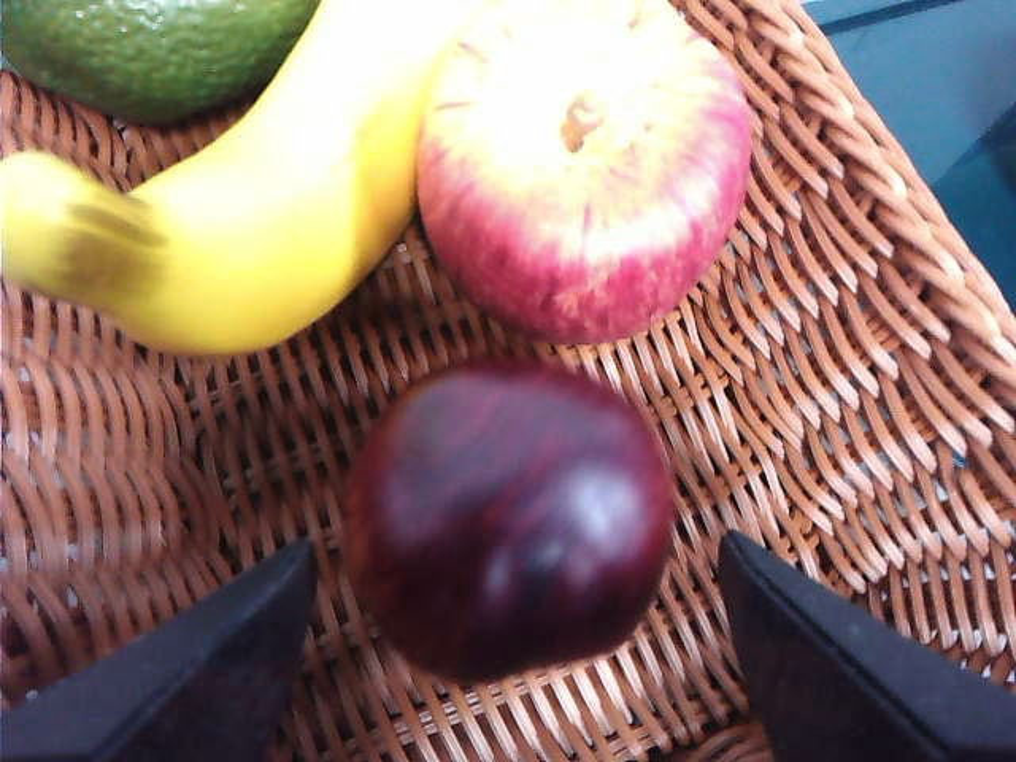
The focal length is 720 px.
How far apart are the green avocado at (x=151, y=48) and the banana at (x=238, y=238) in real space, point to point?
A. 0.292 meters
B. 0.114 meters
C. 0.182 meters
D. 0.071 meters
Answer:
D
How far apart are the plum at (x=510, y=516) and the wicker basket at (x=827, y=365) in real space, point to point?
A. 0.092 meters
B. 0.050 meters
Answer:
A
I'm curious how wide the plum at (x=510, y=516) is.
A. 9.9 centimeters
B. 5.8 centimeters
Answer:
B
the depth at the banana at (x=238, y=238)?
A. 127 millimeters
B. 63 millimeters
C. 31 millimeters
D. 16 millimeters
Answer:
A
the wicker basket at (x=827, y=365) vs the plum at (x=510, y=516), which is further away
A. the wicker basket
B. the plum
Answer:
A
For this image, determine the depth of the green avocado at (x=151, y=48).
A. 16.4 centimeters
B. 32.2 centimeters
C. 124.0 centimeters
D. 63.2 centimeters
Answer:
A
